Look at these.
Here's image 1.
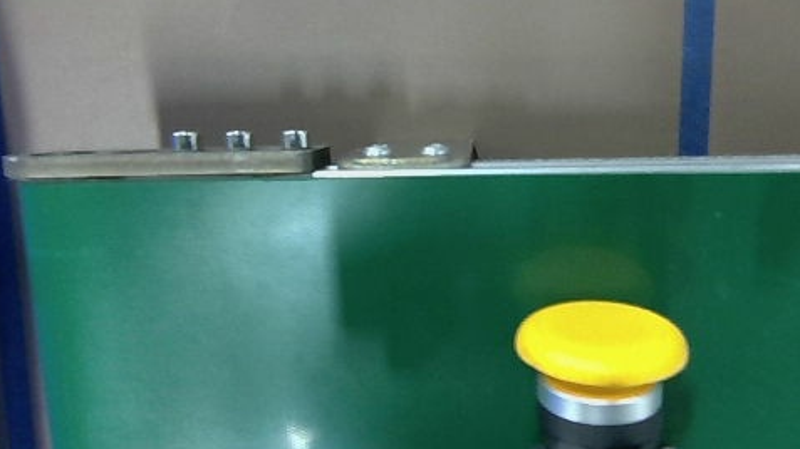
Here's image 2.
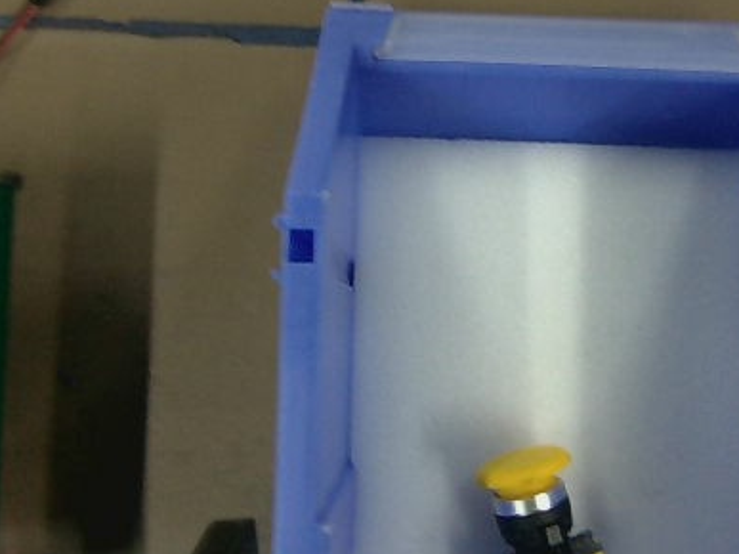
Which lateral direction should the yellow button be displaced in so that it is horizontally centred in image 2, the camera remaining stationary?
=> left
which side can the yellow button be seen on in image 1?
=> right
